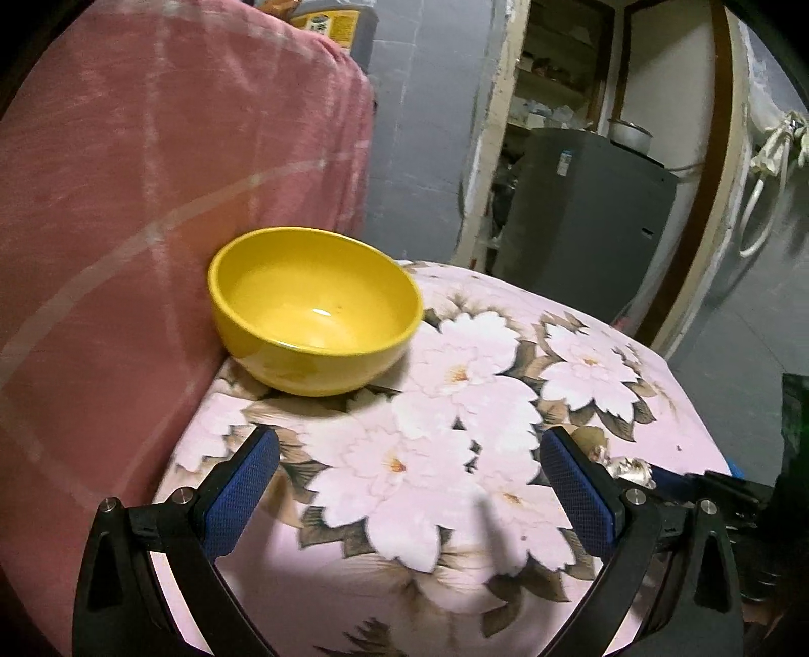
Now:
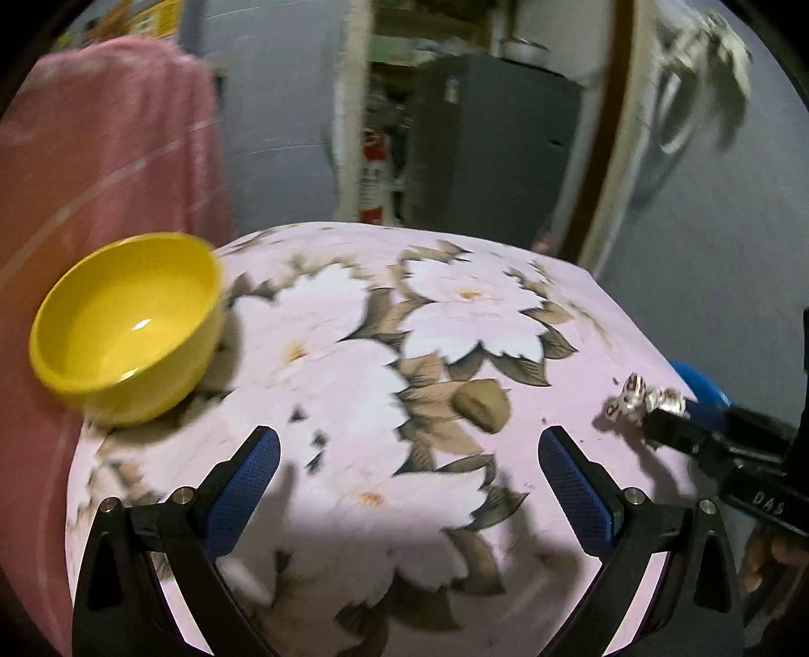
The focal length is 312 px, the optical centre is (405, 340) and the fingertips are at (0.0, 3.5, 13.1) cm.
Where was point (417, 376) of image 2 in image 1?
[549, 414]
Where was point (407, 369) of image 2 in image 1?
[542, 407]
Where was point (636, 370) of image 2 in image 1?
[693, 443]
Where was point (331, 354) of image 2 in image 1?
[487, 383]
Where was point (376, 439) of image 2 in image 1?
[517, 455]
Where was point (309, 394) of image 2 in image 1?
[468, 411]
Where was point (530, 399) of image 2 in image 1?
[620, 448]
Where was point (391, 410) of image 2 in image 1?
[530, 436]
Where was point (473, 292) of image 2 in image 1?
[592, 360]
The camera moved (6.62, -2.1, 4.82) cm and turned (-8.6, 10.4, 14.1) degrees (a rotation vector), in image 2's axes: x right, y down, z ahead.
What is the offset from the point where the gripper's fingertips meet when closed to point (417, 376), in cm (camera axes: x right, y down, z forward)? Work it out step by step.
Match in image 1: (549, 414)
Lens distortion: too large to triangulate
Estimated depth ≈ 18.0 cm
Right of the camera = (x − centre x) × depth / focal length = (417 − 405) × 18.0 / 312 = 0.7 cm
Down from the camera = (y − centre y) × depth / focal length = (376 − 340) × 18.0 / 312 = 2.1 cm
From the fingertips = (right, down, depth) − fingertips = (0.7, 2.1, 18.0) − (0.0, 3.5, 13.1) = (0.7, -1.4, 4.9) cm
Between the fingers? no
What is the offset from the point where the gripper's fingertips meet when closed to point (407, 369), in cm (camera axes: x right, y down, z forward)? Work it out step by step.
Match in image 1: (542, 407)
Lens distortion: too large to triangulate
Estimated depth ≈ 18.2 cm
Right of the camera = (x − centre x) × depth / focal length = (407 − 405) × 18.2 / 312 = 0.1 cm
Down from the camera = (y − centre y) × depth / focal length = (369 − 340) × 18.2 / 312 = 1.7 cm
From the fingertips = (right, down, depth) − fingertips = (0.1, 1.7, 18.2) − (0.0, 3.5, 13.1) = (0.1, -1.8, 5.1) cm
Between the fingers? no
